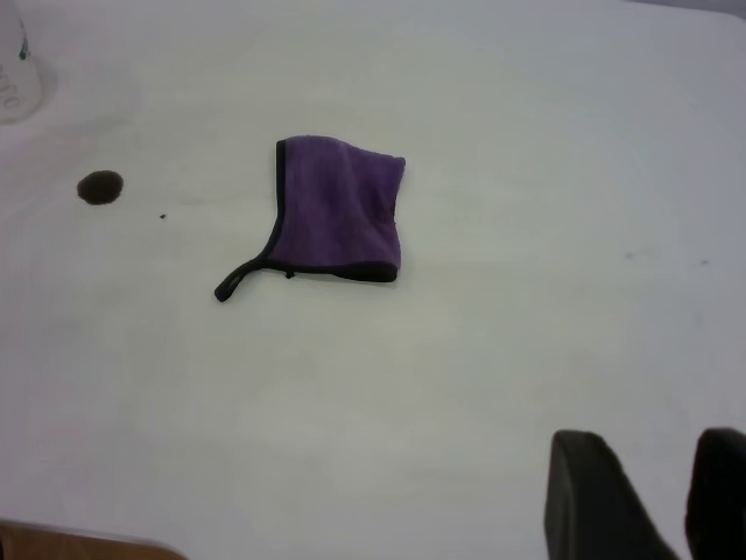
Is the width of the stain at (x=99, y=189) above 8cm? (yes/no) no
